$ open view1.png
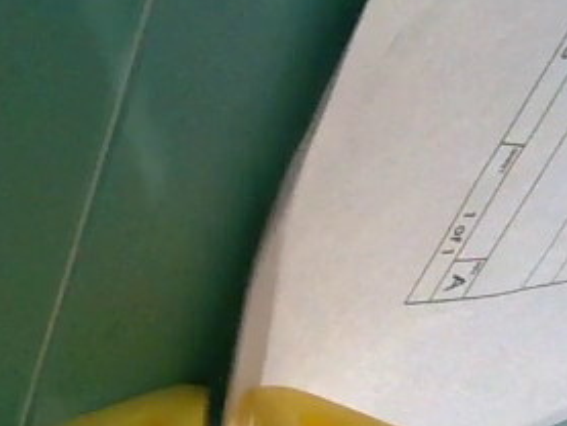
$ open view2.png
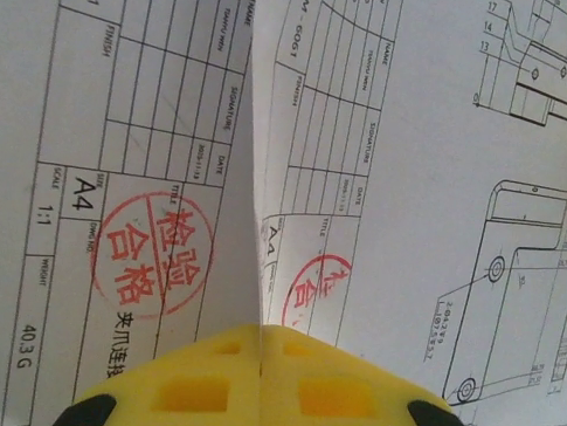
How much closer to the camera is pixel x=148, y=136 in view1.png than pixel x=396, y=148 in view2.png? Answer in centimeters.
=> 4.7 cm.
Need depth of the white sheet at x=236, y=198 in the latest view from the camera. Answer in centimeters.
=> 9.1 cm.
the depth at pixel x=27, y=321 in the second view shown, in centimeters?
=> 7.4 cm.
